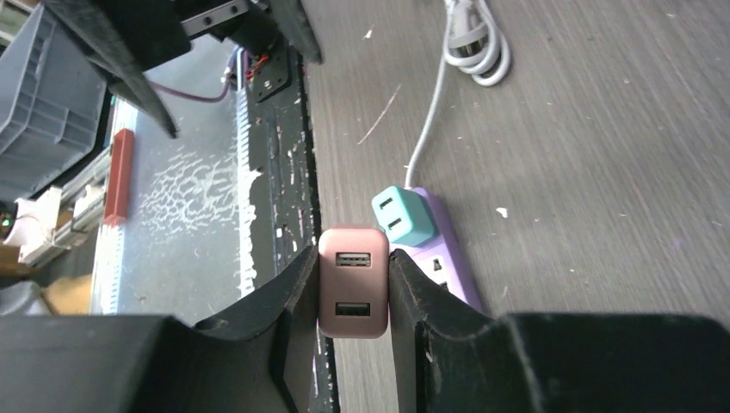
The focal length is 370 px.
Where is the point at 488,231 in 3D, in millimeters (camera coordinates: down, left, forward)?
(17, -106, 309)

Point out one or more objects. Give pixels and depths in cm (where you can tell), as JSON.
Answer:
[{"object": "purple socket strip", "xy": [452, 268], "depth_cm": 28.8}, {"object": "pink plug", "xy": [353, 292], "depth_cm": 13.3}, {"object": "teal plug", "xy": [400, 217], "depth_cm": 27.1}, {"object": "coiled white cable", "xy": [473, 43]}]

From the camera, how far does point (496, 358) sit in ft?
0.113

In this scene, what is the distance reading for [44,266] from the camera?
0.974 meters

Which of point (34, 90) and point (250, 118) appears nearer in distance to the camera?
point (250, 118)

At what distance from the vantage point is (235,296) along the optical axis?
1.547 feet

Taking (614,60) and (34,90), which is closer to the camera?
(614,60)

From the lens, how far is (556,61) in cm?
30.9

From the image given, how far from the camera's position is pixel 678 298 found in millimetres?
230

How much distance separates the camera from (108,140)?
941 millimetres

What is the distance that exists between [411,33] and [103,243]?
716mm

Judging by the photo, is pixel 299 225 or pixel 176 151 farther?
pixel 176 151

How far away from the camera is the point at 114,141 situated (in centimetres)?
76.5

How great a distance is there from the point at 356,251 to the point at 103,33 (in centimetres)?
17.8

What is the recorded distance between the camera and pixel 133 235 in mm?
680

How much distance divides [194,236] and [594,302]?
514 mm

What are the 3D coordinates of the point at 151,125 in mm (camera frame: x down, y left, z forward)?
(-174, 424, 749)

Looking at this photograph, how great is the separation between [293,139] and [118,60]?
0.961ft
